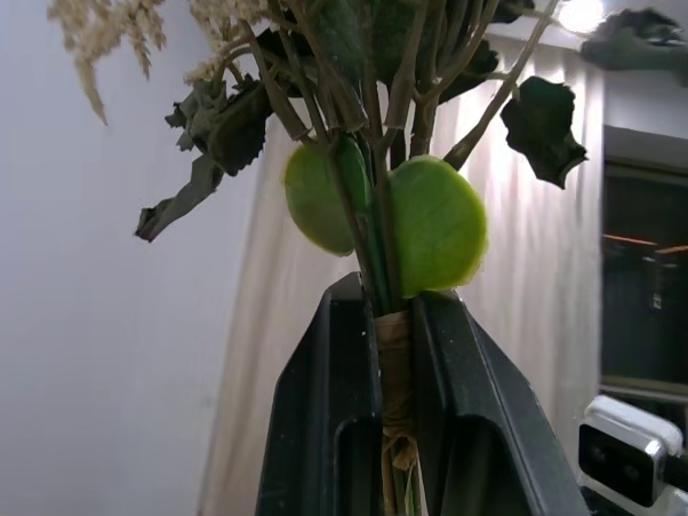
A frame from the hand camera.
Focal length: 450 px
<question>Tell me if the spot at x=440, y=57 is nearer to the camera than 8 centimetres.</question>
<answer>no</answer>
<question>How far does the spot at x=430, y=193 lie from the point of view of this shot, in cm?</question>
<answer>8.8 centimetres</answer>
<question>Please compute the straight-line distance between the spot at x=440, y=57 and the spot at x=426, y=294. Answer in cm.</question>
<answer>5.2 centimetres</answer>
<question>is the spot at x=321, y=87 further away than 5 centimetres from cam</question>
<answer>yes</answer>
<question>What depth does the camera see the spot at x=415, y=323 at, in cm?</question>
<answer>8.3 centimetres</answer>
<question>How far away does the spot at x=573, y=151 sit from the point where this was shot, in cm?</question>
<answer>11.1 centimetres</answer>
